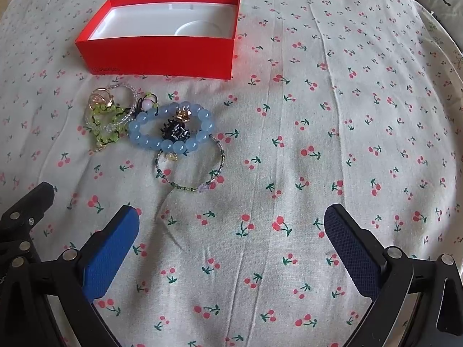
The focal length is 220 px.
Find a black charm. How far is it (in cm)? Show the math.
Location: (174, 129)
Edges: (161, 131), (188, 130)
Size in the image = sqrt((188 - 161)^2 + (131 - 130)^2) = 27 px
True size ≈ 2.5 cm
Depth = focal length * true size / size in the image = 220 * 2.5 / 27 = 20.4 cm
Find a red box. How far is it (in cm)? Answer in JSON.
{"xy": [112, 43], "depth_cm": 18.5}
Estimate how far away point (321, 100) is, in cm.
22.0
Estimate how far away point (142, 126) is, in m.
0.199
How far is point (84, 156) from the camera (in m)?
0.180
